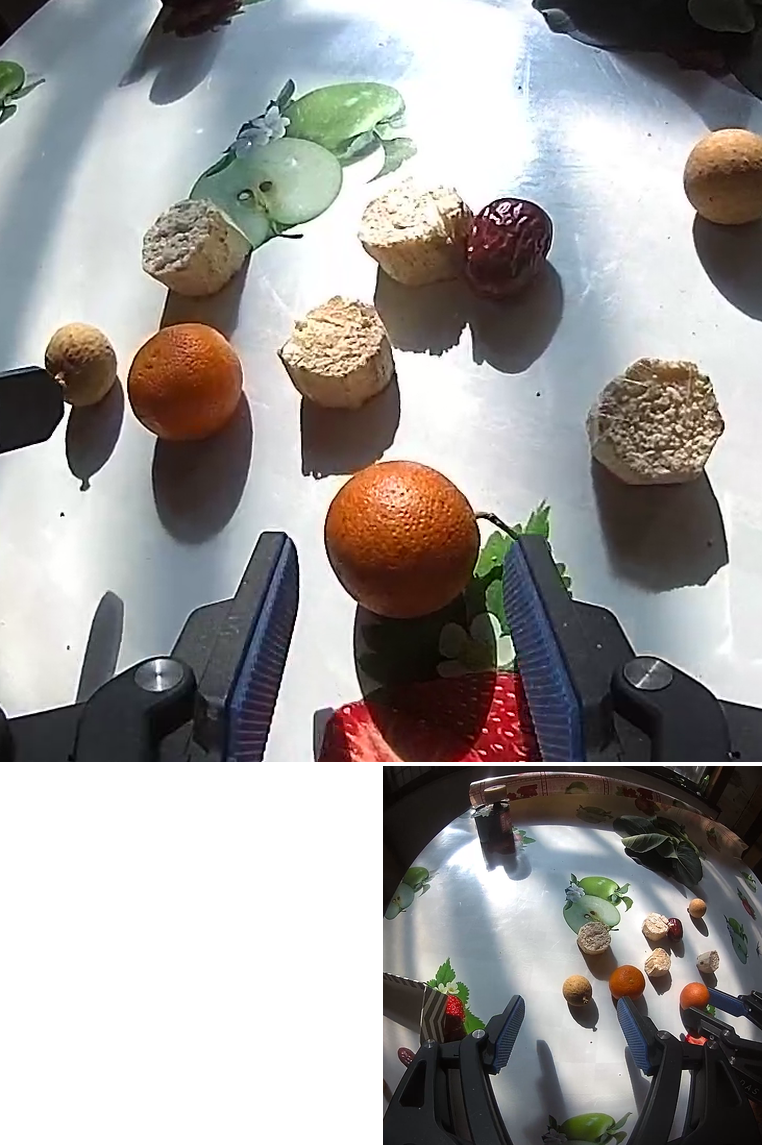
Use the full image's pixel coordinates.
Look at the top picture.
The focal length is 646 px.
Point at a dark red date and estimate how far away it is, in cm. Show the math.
Pixel: (508, 246)
Edge pixels: (466, 237), (544, 261)
Size in pixels = sqrt((544 - 466)^2 + (261 - 237)^2) = 82 px
Actual size ≈ 2.1 cm
Distance = focal length * actual size / size in pixels = 646 * 2.1 / 82 = 16.5 cm
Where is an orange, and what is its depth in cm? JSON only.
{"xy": [400, 537], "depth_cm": 11.7}
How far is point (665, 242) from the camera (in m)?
0.163
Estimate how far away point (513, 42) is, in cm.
21.9
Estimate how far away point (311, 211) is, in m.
0.201
